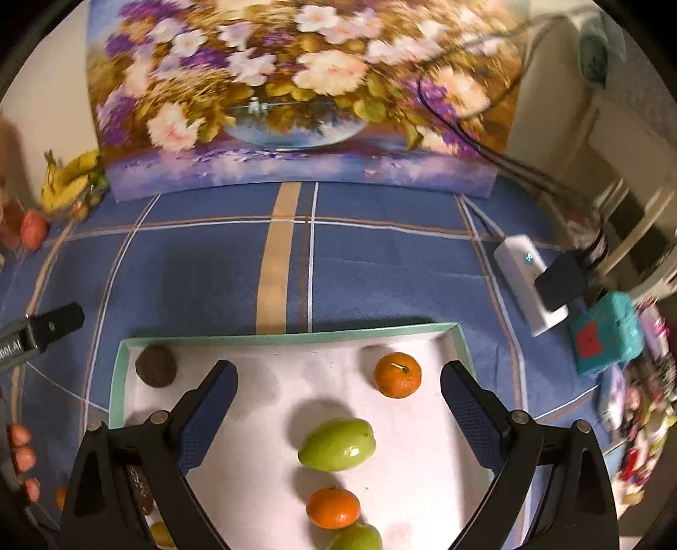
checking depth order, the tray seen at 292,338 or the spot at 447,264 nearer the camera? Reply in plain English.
The tray seen at 292,338 is closest.
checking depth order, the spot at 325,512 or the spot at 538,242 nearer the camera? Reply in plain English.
The spot at 325,512 is closest.
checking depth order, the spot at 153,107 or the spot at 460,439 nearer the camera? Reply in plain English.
The spot at 460,439 is closest.
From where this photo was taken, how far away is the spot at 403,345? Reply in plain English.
Close to 20.9 centimeters.
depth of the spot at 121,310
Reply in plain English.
I'd say 20.5 centimeters.
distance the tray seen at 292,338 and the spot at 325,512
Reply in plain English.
Close to 12.6 centimeters.
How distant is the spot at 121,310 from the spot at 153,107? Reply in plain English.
The distance is about 25.0 centimeters.
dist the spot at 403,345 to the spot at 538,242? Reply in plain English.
Roughly 28.2 centimeters in a straight line.
